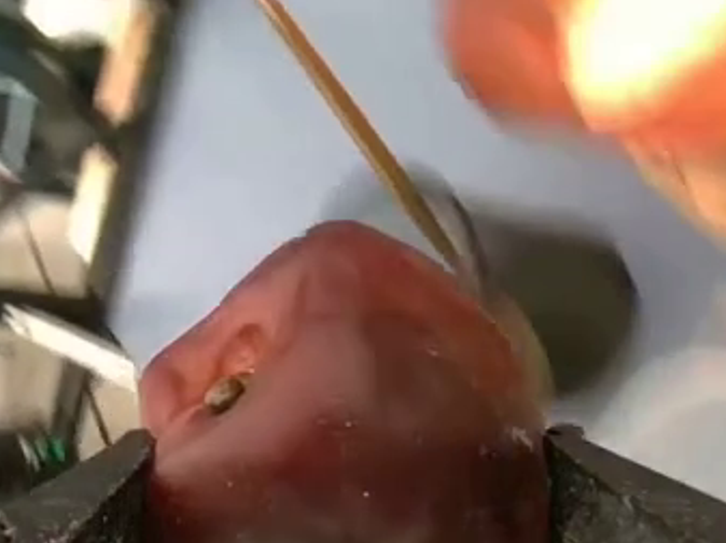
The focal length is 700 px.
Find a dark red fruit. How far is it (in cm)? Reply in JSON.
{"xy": [334, 462], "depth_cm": 8.7}
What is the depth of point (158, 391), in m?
0.11
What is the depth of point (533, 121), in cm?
17.7
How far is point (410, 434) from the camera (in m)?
0.09
